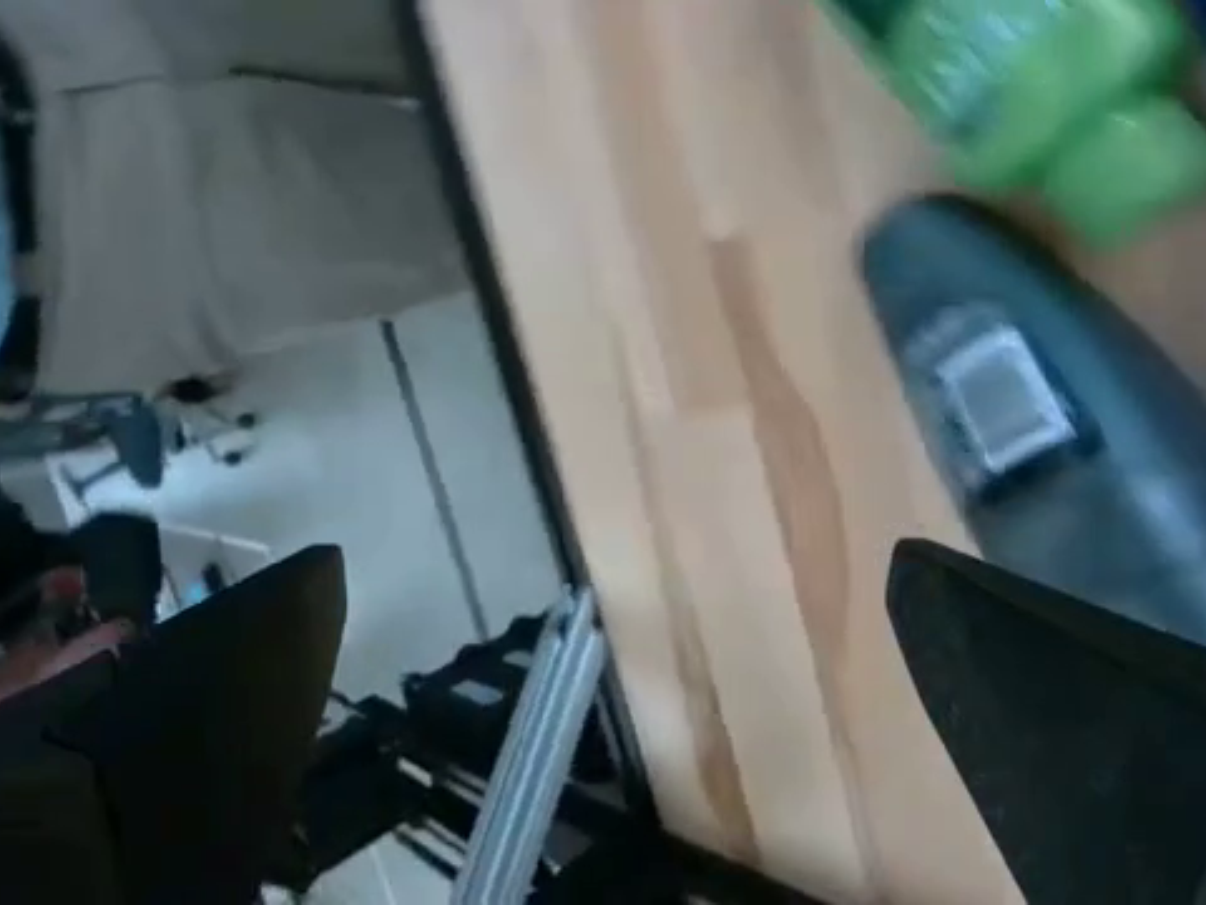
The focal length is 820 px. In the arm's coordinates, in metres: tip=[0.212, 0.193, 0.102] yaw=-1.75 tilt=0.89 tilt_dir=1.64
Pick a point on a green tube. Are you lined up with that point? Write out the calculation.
Green tube: at (1016, 89)
Going straight down, the gripper lands at: (966, 393)
Error right in the picture ≈ -0.006 m (measured parallel to the ground, though from here the point appears right of the landing spot)
Error up in the picture ≈ 0.054 m
Picture right, in the arm's axes = (cos(yaw), sin(yaw)) = (cos(-1.75), sin(-1.75)) = (-0.178, -0.984)
Picture up, in the arm's axes = (-sin(yaw), cos(yaw)) = (0.984, -0.178)
Move = error right × picture right + error up × picture up = -0.006 × (-0.178, -0.984) + 0.054 × (0.984, -0.178) = (0.054, -0.004) m
New position = tip + move = (0.212, 0.193) + (0.054, -0.004) = (0.266, 0.189) m
Distance to move = √(0.054² + (-0.004)²) = 0.054 m
Lined up (within 0.02 m)? 0.054 ≥ 0.02, so no
